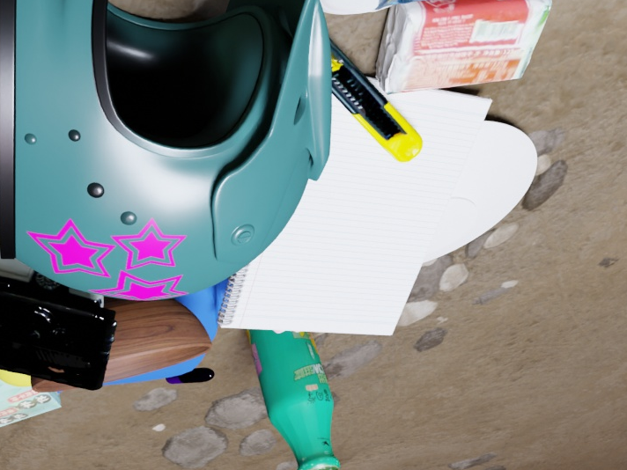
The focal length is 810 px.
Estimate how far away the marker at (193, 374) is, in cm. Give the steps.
Edge pixels: (165, 378), (214, 375)
Actual size parallel to the image plane ≈ 5.3 cm
Size in pixels = √((214 − 165)² + (378 − 375)²) = 49 px
Depth = focal length × actual size ÷ size in pixels = 810 × 5.3 ÷ 49 = 87.6 cm
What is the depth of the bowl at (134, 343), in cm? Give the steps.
Edge pixels: (31, 380), (211, 340)
Actual size parallel to the image plane ≈ 15.1 cm
Size in pixels = √((211 − 31)² + (380 − 340)²) = 184 px
Depth = focal length × actual size ÷ size in pixels = 810 × 15.1 ÷ 184 = 66.5 cm
